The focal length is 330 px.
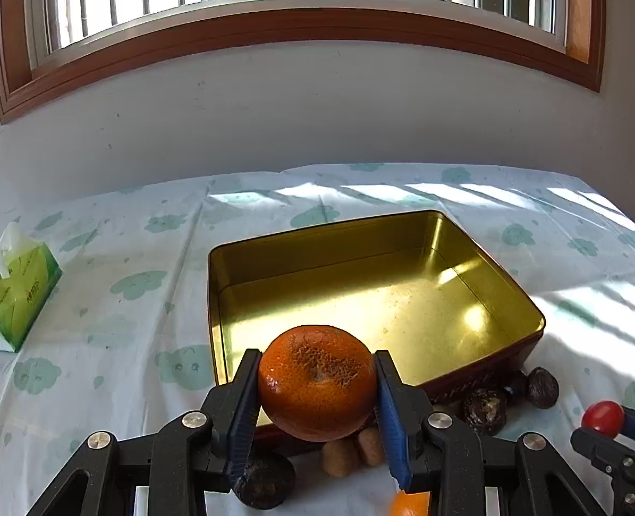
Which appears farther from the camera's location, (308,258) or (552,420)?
(308,258)

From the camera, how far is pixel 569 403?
18.7 centimetres

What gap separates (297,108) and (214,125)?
16.8 cm

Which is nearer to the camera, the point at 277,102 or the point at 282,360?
the point at 282,360

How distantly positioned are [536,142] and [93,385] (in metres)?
0.944

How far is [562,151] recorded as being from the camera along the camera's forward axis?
65.9cm

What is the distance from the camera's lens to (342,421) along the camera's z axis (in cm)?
9.1

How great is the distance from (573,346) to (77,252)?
1.979 feet

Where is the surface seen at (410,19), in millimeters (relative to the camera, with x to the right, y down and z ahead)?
(175, -456, 482)

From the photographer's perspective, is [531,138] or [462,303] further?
[531,138]

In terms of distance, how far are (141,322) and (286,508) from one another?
0.692ft

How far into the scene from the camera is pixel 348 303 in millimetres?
291

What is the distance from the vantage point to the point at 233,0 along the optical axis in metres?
0.528

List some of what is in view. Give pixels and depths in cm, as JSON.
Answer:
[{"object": "large round orange", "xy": [316, 382], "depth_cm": 9.3}, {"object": "gold-lined rectangular tin", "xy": [367, 259], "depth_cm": 33.8}]

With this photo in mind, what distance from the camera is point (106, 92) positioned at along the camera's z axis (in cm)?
51.2

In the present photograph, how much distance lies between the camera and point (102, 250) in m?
0.371

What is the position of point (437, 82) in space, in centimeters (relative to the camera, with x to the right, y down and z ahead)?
(24.4, -36.2, 57.0)

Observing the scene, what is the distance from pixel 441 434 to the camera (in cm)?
6.9
